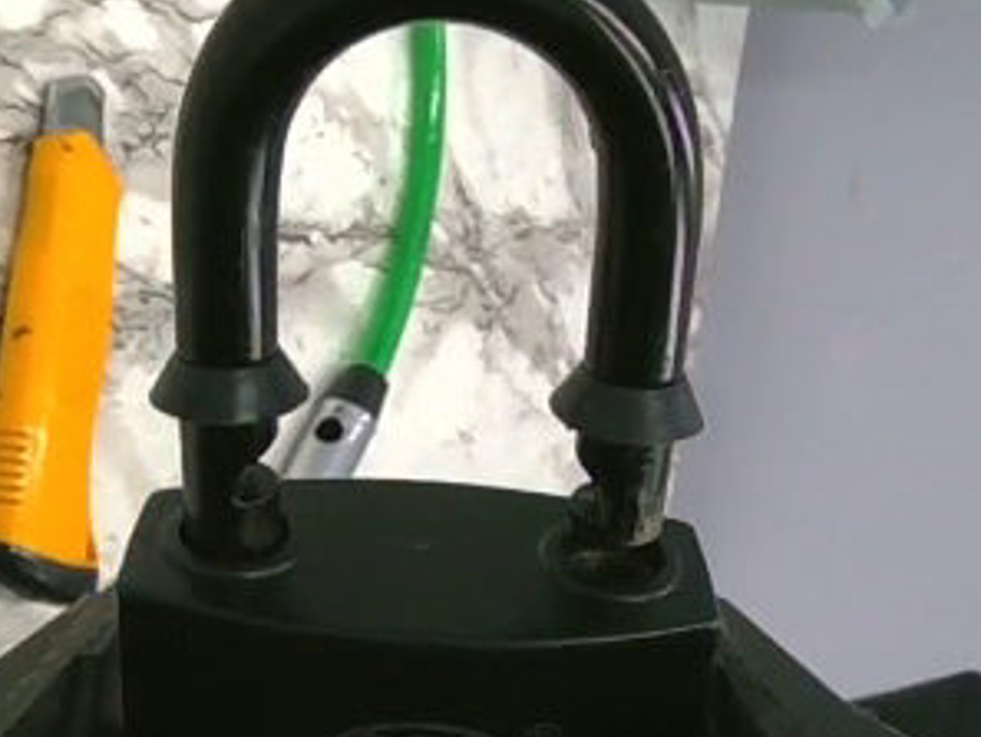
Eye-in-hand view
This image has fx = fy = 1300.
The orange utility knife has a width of 0.03 m.
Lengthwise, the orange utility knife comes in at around 0.14 m.
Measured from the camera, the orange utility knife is 0.34 m away.
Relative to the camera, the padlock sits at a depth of 0.11 m.
